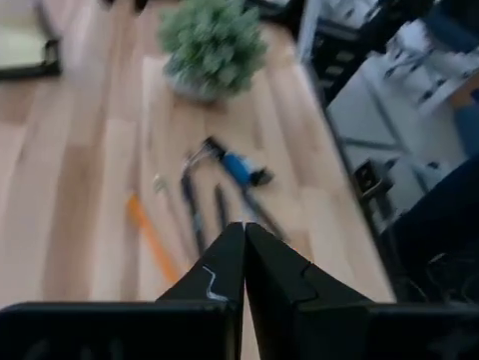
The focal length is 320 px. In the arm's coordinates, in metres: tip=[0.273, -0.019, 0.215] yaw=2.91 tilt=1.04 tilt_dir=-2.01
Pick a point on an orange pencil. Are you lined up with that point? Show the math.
Orange pencil: pixel (135, 208)
Spot straight below the gripper: (148, 355)
Offset right in the image ≈ -0.035 m
Offset up in the image ≈ 0.143 m
Image right, in the arm's axes = (cos(yaw), sin(yaw)) = (cos(2.91), sin(2.91)) = (-0.973, 0.230)
Image up, in the arm's axes = (-sin(yaw), cos(yaw)) = (-0.230, -0.973)
Move = offset right × image right + offset up × image up = -0.035 × (-0.973, 0.230) + 0.143 × (-0.230, -0.973) = (0.001, -0.147) m
New position = tip + move = (0.273, -0.019) + (0.001, -0.147) = (0.274, -0.166) m
Length of the move = √(0.001² + (-0.147)²) = 0.147 m
Lined up (within 0.02 m)? 0.147 ≥ 0.02, so no
